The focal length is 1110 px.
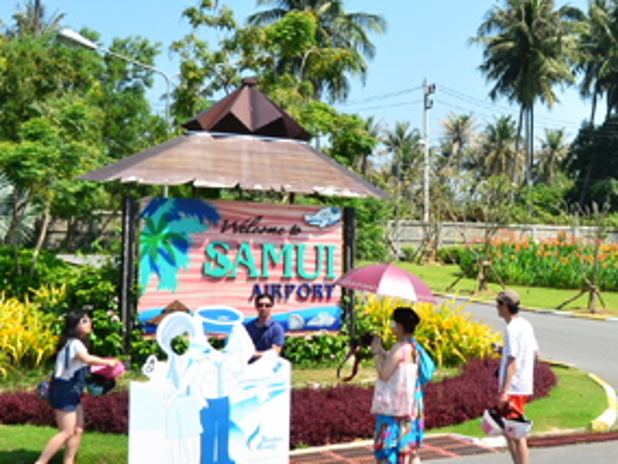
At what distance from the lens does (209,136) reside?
15801 mm

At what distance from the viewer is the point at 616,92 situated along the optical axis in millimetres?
68834

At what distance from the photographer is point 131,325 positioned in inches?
572

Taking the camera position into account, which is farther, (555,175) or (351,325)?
(555,175)

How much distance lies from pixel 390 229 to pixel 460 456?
31.4 meters

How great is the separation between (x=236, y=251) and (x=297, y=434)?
362cm

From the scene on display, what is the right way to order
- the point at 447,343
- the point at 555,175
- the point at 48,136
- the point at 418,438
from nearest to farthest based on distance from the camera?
1. the point at 418,438
2. the point at 447,343
3. the point at 48,136
4. the point at 555,175

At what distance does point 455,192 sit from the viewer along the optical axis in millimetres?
74477

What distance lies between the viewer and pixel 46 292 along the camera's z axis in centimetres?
1735

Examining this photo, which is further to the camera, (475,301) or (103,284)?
(475,301)

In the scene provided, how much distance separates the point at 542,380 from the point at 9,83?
2626 cm

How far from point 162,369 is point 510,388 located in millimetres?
3139

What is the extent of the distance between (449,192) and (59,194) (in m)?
47.6

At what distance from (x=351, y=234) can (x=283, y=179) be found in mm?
1261

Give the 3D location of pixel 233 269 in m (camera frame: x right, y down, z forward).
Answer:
(-0.93, 0.47, 15.02)

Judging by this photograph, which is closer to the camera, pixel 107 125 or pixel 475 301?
pixel 475 301

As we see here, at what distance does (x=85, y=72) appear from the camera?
1574 inches

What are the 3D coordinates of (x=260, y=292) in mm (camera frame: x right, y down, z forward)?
(-599, 787, 15006)

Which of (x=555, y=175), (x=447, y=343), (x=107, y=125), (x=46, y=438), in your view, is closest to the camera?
(x=46, y=438)

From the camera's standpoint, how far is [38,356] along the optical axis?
15129 millimetres

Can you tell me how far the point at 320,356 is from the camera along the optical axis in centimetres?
1587

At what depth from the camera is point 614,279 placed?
117ft

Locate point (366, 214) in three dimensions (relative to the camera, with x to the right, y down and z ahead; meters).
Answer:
(1.32, -0.39, 25.49)
